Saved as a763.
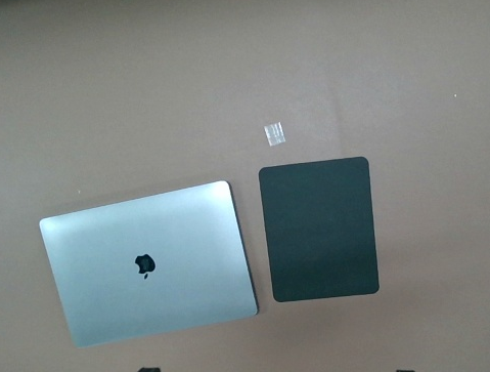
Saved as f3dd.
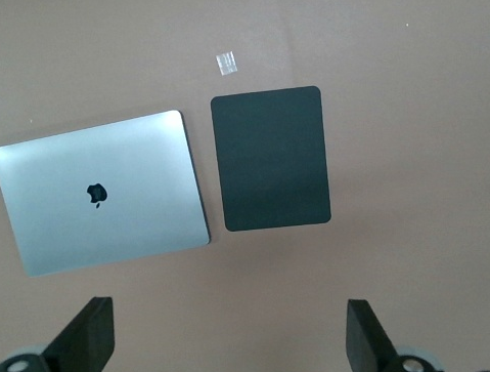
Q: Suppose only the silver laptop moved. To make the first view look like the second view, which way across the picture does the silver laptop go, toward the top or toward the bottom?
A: toward the top
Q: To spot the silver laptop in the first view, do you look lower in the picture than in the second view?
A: yes
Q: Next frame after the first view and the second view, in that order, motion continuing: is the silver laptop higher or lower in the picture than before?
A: higher
